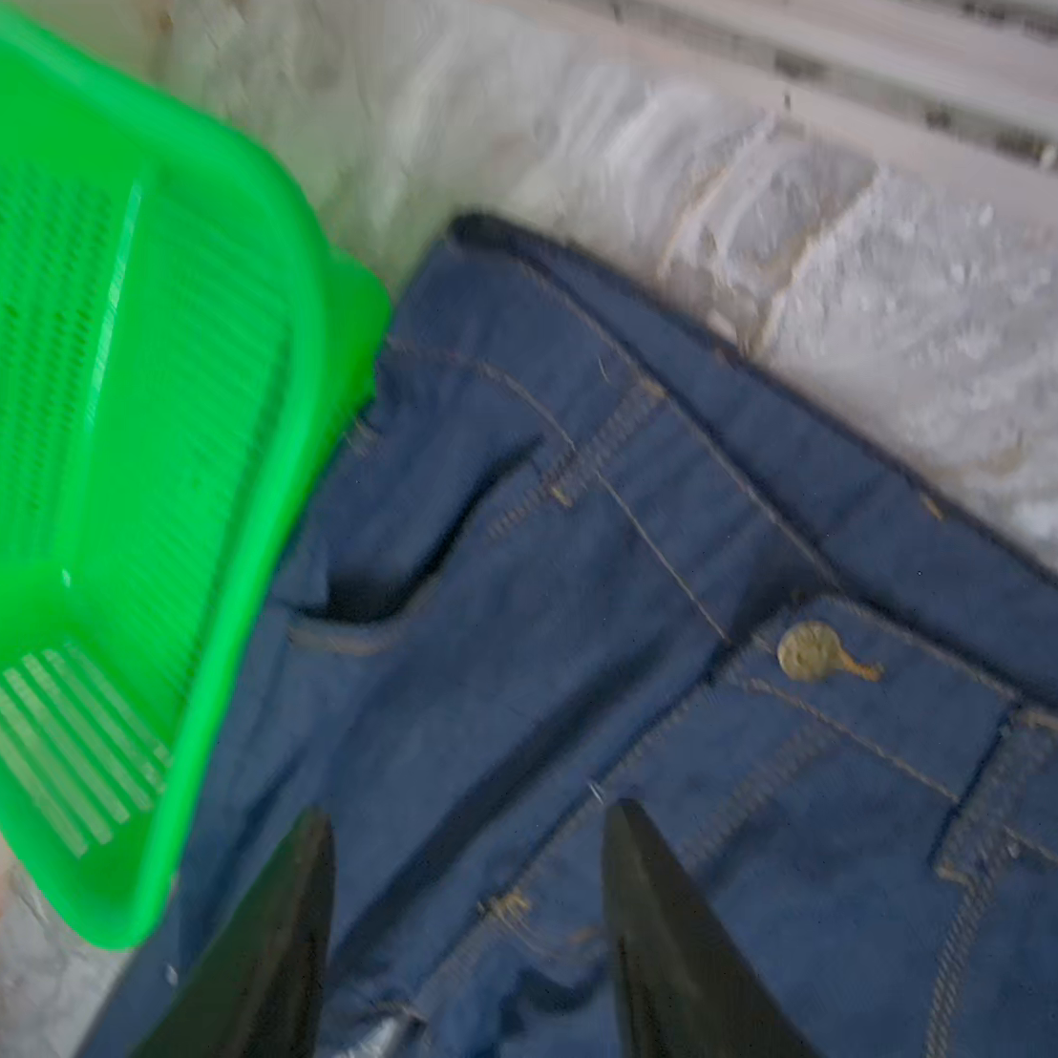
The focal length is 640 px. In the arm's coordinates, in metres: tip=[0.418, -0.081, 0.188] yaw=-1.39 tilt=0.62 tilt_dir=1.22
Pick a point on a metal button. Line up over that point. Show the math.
Metal button: pixel (808, 652)
Where the gripper would land: (699, 548)
Error right in the picture ≈ 0.038 m
Error up in the picture ≈ -0.029 m
Picture right, in the arm's axes = (cos(yaw), sin(yaw)) = (cos(-1.39), sin(-1.39)) = (0.180, -0.984)
Picture up, in the arm's axes = (-sin(yaw), cos(yaw)) = (0.984, 0.180)
Move = error right × picture right + error up × picture up = 0.038 × (0.180, -0.984) + (-0.029) × (0.984, 0.180) = (-0.022, -0.043) m
Goal = tip + move = (0.418, -0.081) + (-0.022, -0.043) = (0.396, -0.124) m
Distance to move = √((-0.022)² + (-0.043)²) = 0.048 m
Lined up before the move (within 0.02 m)? 0.048 ≥ 0.02, so no
